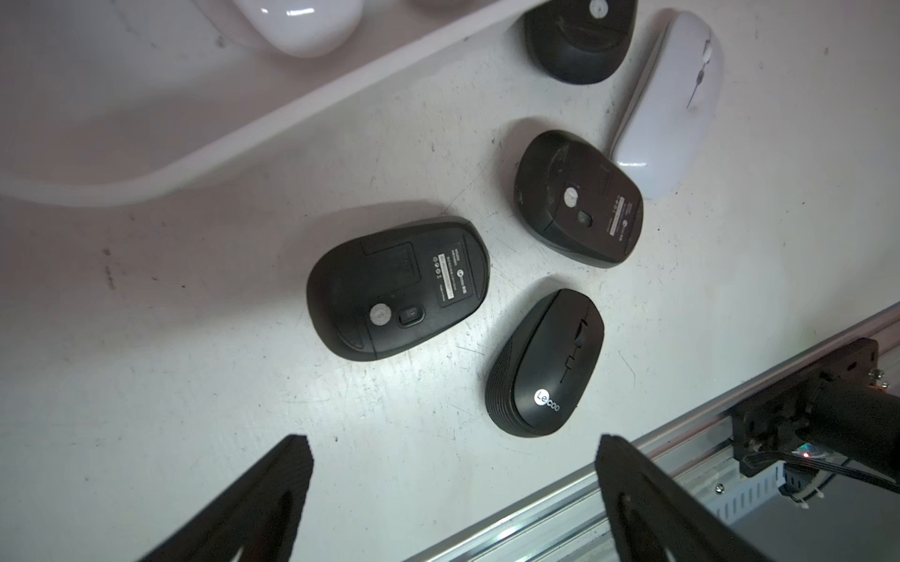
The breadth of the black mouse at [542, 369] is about 0.057 m.
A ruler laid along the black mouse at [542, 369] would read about 0.095 m.
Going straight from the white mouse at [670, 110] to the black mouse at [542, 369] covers 0.176 m.
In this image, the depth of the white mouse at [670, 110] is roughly 0.202 m.
